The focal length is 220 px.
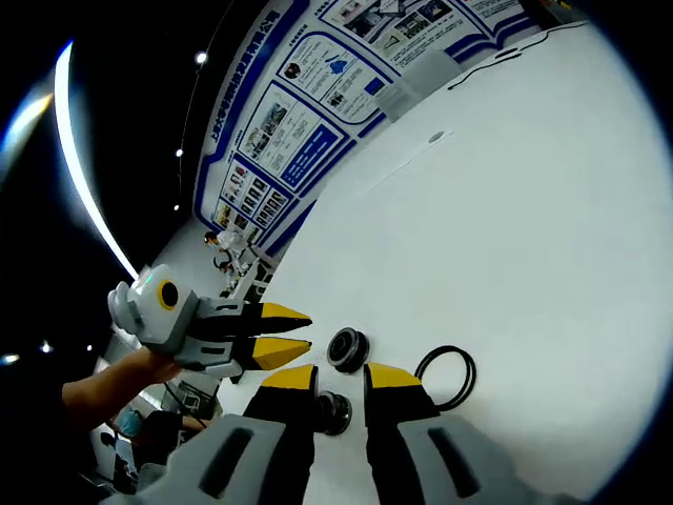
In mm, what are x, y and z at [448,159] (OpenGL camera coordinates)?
(167, 157, -291)

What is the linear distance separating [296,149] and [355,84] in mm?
1048

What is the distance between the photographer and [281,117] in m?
2.006

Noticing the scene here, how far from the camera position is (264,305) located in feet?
0.685

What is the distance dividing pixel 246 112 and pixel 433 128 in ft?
8.206

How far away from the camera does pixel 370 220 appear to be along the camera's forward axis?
391 mm

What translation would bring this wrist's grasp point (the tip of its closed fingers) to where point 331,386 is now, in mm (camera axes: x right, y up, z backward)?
(-13, -66, -76)

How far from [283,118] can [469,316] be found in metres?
2.564

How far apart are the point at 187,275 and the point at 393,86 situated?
4277 millimetres

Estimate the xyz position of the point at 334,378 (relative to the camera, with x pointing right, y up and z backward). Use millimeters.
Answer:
(-6, -120, -206)

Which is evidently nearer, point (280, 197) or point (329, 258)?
point (329, 258)

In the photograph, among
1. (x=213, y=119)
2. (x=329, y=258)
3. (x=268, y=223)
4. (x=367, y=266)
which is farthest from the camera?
(x=268, y=223)

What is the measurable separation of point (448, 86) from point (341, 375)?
0.948m

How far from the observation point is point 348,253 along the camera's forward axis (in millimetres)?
379

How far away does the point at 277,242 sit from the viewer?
3824mm

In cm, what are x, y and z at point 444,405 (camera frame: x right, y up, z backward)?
(6.4, -8.9, -10.6)

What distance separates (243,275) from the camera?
209.1 centimetres

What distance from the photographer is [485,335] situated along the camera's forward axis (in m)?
0.116

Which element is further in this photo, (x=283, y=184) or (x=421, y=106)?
(x=283, y=184)

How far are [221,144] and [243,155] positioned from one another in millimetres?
400

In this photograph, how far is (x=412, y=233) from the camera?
10.15 inches

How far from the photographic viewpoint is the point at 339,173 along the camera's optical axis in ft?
3.496

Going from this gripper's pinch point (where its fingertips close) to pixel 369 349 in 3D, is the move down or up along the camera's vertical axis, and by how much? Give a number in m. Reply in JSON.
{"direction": "down", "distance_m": 0.022}

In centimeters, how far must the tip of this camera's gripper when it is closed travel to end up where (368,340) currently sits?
8.6

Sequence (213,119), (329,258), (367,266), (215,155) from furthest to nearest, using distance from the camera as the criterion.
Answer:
(215,155)
(213,119)
(329,258)
(367,266)

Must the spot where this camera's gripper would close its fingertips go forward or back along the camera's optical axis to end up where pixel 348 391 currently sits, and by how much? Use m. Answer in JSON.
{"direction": "forward", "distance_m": 0.054}

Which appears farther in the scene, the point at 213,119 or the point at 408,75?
the point at 213,119
